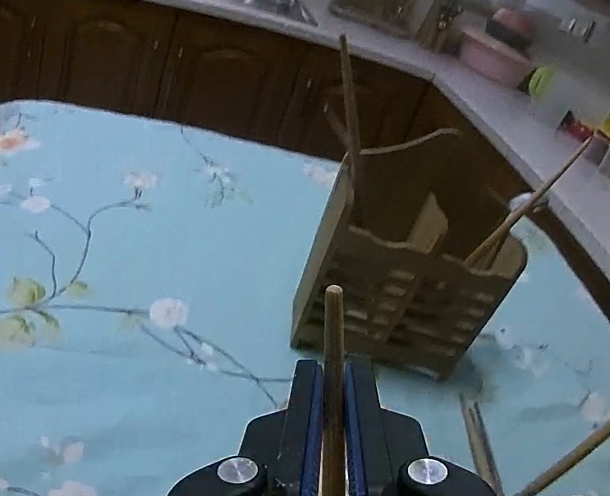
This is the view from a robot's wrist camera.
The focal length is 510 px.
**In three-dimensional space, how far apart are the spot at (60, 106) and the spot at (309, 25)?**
I get 86.6 cm.

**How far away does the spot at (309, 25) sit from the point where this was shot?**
It's 127.0 cm away.

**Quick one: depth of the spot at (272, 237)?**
About 50.8 cm from the camera.

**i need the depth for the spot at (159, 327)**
36.6 cm from the camera.

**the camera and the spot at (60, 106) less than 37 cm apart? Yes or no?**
no

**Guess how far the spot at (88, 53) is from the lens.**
The depth is 118.6 cm.

